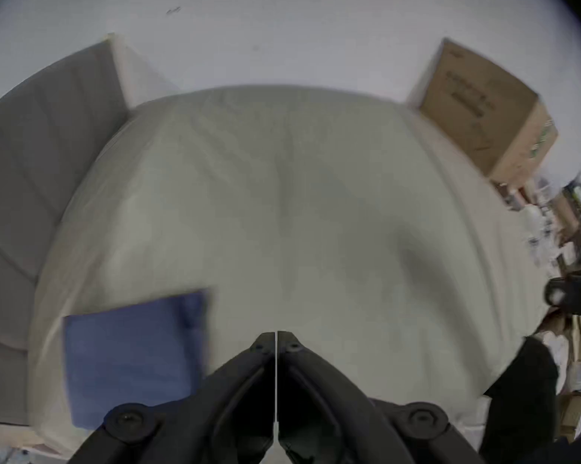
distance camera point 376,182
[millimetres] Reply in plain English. About 479 mm.
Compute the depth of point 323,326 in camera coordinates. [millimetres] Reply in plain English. Maybe 278 mm.
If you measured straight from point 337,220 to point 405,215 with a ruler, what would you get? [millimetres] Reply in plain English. My estimate is 175 mm.
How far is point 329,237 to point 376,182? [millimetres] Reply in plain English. The distance is about 222 mm.
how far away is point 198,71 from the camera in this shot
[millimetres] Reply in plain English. Looks like 676 mm.
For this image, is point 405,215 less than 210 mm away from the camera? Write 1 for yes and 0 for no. 0
